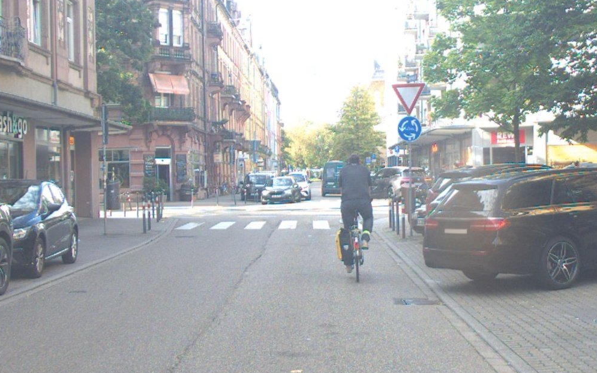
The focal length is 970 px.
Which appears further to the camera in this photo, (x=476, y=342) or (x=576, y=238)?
(x=576, y=238)

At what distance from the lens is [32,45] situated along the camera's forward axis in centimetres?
2790

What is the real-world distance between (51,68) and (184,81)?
28631 mm

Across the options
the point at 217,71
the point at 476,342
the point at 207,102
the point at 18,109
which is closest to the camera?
the point at 476,342

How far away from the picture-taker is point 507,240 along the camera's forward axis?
476 inches

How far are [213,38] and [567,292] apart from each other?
61.7 meters

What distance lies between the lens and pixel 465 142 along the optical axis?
2138 inches

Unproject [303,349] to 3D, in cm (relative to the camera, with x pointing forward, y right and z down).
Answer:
(869, 5, 139)

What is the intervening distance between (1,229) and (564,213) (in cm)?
729

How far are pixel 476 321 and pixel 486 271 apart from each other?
2088 mm

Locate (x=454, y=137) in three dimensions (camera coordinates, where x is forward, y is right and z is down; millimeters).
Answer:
(55773, 9060, -2732)

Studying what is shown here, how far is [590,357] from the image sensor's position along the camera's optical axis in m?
7.89

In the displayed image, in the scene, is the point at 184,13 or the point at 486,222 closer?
the point at 486,222

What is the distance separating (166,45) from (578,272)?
155 ft

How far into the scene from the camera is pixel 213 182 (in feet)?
241

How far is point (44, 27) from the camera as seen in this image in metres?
29.8

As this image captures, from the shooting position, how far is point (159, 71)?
2279 inches

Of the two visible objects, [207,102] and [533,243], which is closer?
[533,243]

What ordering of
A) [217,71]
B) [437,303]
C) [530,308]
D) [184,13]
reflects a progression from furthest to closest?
[217,71] → [184,13] → [437,303] → [530,308]

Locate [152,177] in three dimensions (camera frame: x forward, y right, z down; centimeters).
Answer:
(5701, -847, -48)

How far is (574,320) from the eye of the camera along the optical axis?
9.74 m

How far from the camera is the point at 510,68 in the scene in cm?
2577

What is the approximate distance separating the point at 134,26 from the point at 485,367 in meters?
45.6
